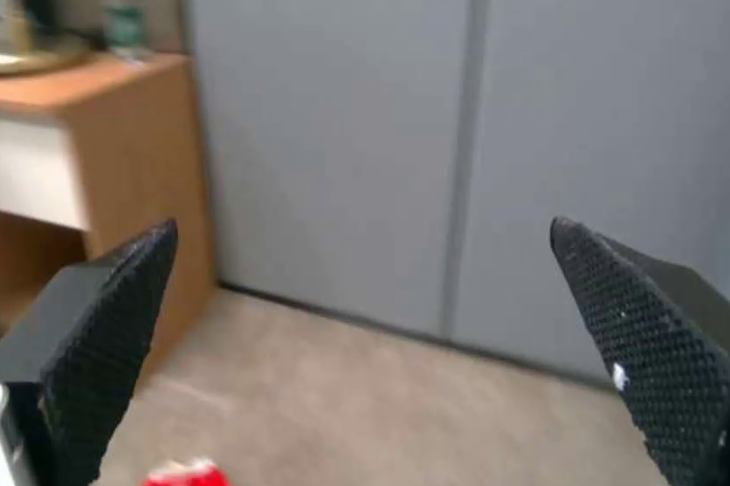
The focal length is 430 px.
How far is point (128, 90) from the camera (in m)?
0.721
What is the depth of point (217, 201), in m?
1.003
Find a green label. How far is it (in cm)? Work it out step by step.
Position in the image: (125, 24)
Opposite edges: (106, 27), (143, 27)
Span in the image = 143 - 106 = 37 px
Real span ≈ 6.4 cm
Depth = focal length · real span / span in the image = 430 · 6.4 / 37 = 74.4 cm
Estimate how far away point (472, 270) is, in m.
0.850
